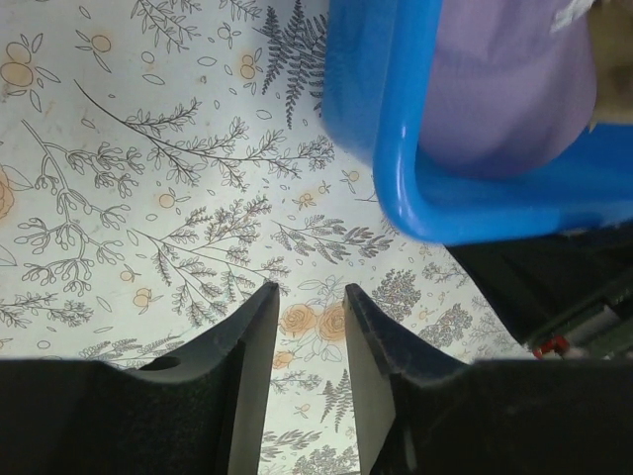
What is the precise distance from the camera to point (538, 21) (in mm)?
202

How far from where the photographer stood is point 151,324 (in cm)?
26.2

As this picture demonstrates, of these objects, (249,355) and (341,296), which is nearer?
(249,355)

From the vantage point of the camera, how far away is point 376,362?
78 millimetres

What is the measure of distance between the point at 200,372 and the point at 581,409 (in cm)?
5.5

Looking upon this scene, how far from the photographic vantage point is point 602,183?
0.237 m

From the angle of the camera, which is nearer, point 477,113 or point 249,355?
point 249,355

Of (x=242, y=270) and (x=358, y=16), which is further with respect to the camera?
(x=242, y=270)

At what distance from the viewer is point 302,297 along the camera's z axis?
0.310 m

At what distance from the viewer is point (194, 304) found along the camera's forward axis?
0.271m

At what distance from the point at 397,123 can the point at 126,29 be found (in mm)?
162

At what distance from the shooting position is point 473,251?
24.4 centimetres

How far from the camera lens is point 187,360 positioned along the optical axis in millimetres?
77

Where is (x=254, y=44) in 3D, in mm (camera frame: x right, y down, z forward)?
(-39, -120, 230)

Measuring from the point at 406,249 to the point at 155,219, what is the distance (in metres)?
0.208

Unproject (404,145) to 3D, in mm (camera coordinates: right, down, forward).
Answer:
(30, -34, 134)

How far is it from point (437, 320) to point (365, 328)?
32.2 cm
